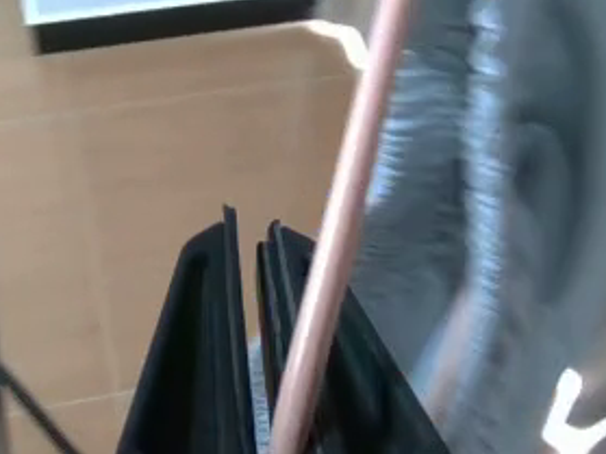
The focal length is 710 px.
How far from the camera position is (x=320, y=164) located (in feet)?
5.479

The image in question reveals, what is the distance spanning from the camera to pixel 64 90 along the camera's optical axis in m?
1.854

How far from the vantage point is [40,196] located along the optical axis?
1587mm

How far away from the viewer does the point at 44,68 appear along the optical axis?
75.17 inches

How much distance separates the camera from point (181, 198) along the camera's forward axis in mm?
1606

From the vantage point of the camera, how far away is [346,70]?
73.29 inches

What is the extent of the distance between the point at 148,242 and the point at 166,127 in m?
0.378

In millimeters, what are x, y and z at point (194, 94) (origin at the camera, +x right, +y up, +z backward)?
(-286, 344, -1849)

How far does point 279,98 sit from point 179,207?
420 millimetres

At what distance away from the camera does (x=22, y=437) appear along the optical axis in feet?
3.870

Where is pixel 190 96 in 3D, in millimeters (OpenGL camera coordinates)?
(-296, 337, -1843)

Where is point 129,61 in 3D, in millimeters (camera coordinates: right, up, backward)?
(-482, 456, -1943)

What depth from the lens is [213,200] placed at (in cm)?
160.4

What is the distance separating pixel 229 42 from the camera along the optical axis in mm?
1975
